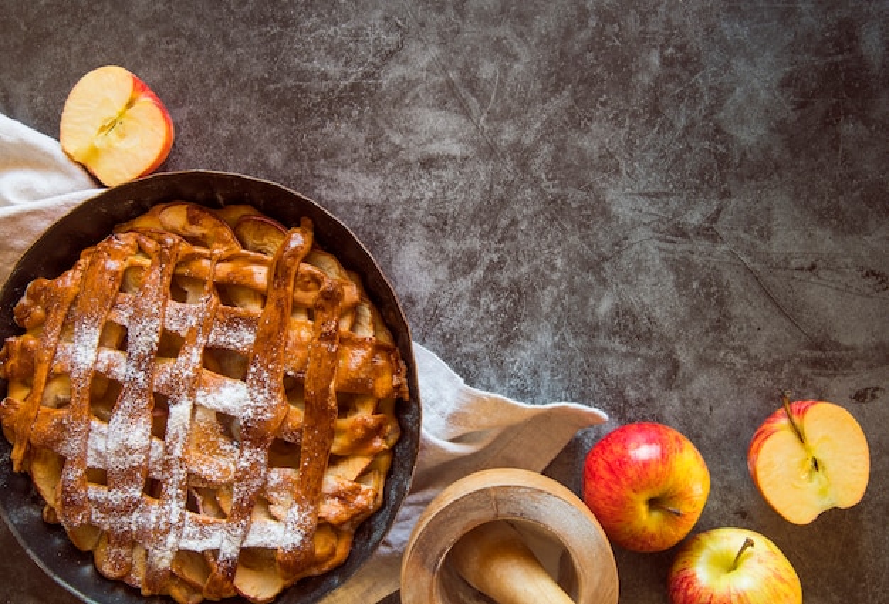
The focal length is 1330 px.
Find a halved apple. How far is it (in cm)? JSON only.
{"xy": [810, 459], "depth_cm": 76.9}
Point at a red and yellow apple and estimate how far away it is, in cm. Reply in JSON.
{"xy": [645, 485], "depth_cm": 73.8}
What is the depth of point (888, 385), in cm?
80.4
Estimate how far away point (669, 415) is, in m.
0.799
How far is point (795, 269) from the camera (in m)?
0.803
